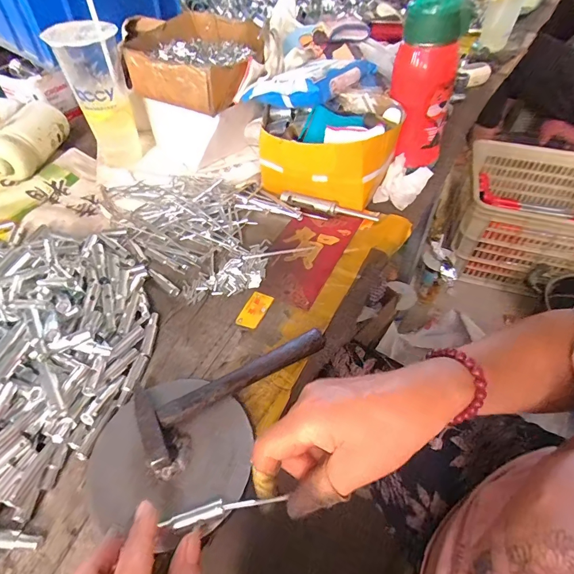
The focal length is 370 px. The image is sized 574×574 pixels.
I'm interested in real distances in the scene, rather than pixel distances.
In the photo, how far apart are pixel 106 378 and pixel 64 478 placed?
0.271 feet

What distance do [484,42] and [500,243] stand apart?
19.56 inches

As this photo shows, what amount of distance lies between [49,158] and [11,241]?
0.208 meters

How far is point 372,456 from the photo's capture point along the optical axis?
246 millimetres

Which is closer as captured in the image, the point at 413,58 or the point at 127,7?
the point at 413,58

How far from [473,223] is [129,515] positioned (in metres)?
1.036

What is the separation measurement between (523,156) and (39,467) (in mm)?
1393

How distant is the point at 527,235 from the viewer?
1.002 metres

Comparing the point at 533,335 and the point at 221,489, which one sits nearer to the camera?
the point at 221,489

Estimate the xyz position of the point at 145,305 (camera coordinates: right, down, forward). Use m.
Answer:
(-0.149, 0.020, 0.394)

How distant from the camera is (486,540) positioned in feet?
0.941

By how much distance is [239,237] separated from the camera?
0.470m

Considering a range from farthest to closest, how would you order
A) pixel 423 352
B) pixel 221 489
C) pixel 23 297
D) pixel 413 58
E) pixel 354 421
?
pixel 423 352, pixel 413 58, pixel 23 297, pixel 221 489, pixel 354 421

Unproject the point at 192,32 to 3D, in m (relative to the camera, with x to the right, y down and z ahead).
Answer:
(-0.155, -0.420, 0.613)

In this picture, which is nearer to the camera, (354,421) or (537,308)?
(354,421)

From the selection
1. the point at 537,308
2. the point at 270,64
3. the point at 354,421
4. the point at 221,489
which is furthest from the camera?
the point at 537,308

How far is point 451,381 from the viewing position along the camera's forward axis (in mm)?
271

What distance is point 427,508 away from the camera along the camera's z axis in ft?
1.375

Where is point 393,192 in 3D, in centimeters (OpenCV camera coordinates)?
(14.5, -12.7, 50.4)

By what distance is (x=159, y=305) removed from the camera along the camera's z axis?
40.6 cm

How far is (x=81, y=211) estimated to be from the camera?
53.0 cm

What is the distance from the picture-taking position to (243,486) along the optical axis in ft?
0.904

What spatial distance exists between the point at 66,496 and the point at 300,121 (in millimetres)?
484
